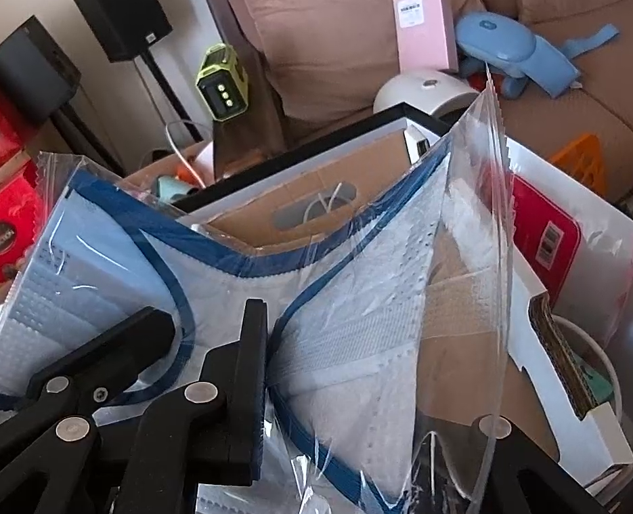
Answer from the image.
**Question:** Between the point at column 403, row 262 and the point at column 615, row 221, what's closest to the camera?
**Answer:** the point at column 403, row 262

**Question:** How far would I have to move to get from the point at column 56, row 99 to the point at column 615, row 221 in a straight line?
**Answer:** 1.043m

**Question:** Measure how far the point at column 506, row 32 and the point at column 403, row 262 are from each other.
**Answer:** 0.751m

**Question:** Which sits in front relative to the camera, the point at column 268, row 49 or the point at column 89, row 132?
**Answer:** the point at column 268, row 49

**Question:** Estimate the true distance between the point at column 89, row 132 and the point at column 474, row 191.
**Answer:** 1.106m

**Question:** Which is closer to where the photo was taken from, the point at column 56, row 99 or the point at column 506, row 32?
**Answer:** the point at column 506, row 32

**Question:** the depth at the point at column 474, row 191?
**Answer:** 0.083m

